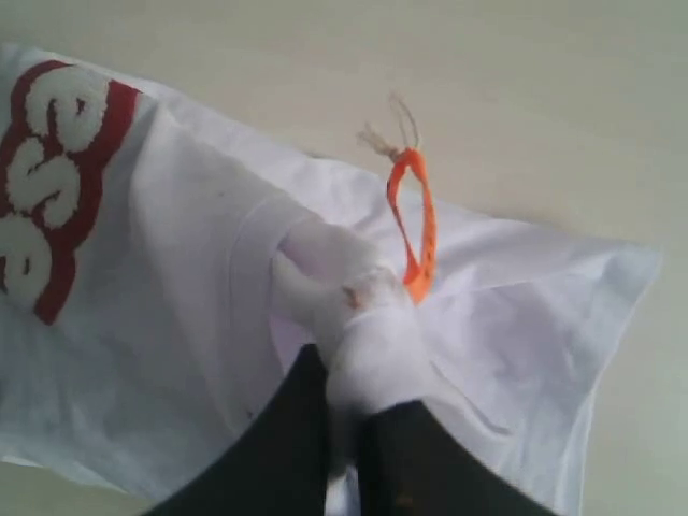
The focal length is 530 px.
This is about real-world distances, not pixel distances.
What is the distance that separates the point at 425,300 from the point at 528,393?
7.6cm

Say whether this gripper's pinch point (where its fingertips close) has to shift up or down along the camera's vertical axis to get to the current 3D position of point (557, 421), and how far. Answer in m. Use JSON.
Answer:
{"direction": "down", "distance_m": 0.068}

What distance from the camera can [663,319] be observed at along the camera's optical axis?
0.296 m

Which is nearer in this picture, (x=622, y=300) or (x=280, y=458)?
(x=280, y=458)

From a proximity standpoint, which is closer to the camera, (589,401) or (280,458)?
(280,458)

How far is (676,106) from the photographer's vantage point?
30.5cm

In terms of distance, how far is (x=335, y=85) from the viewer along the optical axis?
305 mm

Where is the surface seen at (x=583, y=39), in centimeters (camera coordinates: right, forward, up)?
(13.8, 30.7, 11.4)

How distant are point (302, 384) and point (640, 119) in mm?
288

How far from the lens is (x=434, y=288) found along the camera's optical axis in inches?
11.56

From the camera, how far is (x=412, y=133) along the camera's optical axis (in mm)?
303

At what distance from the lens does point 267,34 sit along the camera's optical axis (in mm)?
307

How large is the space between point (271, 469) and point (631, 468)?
0.292 metres

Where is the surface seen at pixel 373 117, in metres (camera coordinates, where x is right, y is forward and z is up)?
(0.018, 0.304, 0.069)

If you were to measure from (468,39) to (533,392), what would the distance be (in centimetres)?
20.2

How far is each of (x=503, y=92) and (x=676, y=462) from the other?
225 mm

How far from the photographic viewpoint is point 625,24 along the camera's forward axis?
30.8 centimetres

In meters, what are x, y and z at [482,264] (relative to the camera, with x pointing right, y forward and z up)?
(0.077, 0.293, -0.015)

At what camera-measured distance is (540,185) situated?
30.1 cm

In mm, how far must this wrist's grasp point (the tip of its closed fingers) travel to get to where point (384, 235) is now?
182

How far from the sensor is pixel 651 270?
0.298 meters

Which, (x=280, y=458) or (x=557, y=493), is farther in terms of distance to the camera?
(x=557, y=493)

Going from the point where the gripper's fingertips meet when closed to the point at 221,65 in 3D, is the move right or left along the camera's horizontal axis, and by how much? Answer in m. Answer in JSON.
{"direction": "left", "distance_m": 0.069}

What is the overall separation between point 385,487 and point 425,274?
0.233m

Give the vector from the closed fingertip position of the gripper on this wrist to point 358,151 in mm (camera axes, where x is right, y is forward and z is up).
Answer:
(10, 182, 82)
